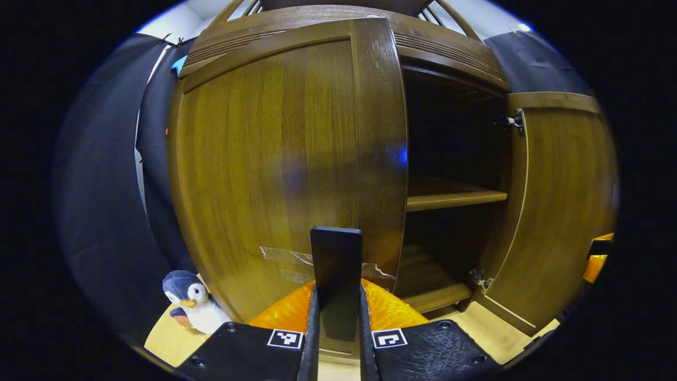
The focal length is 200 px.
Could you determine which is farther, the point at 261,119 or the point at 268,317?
the point at 261,119

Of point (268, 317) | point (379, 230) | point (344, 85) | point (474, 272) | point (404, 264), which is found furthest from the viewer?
point (404, 264)

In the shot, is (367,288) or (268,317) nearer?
(268,317)

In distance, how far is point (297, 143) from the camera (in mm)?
121

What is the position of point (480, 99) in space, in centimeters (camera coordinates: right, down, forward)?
(26.2, -19.8, 24.6)

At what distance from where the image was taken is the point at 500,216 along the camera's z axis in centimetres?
25.8

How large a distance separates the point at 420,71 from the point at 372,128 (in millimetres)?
176

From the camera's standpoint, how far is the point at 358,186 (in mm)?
124

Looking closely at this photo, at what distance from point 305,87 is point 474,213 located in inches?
16.39

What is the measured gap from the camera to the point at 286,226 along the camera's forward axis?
5.47 inches

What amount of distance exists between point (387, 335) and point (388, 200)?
9.2 centimetres

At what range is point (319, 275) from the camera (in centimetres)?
10.4

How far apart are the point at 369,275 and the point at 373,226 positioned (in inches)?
1.95

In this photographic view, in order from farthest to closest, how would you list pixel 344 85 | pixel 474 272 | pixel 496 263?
pixel 474 272 > pixel 496 263 > pixel 344 85

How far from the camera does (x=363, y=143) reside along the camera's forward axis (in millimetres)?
117

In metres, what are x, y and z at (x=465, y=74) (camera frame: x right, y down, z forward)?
(0.185, -0.199, 0.186)

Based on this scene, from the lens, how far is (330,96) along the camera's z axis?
112 millimetres

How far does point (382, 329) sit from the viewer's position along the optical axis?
6.6 centimetres

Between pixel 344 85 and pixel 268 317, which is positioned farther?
pixel 344 85

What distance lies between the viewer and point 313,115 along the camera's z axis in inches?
4.56

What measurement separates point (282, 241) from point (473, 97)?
0.393 m

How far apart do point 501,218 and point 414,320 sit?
0.323 m

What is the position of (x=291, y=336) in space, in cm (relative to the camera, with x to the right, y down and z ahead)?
(-2.1, 7.2, 5.8)
